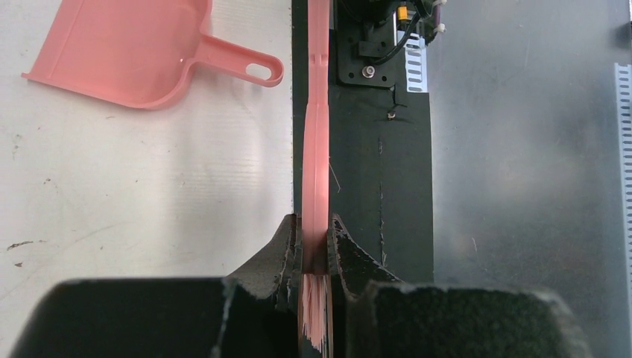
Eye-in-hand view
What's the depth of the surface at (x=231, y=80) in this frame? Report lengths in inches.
12.6 inches.
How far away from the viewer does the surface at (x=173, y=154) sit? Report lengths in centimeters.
30.2 centimeters.
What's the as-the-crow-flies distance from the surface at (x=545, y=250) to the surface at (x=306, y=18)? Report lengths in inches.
16.8 inches.
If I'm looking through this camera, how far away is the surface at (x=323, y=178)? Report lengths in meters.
0.128 meters.
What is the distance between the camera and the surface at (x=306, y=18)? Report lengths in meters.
0.351 meters.
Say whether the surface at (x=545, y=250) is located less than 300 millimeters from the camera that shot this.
No.
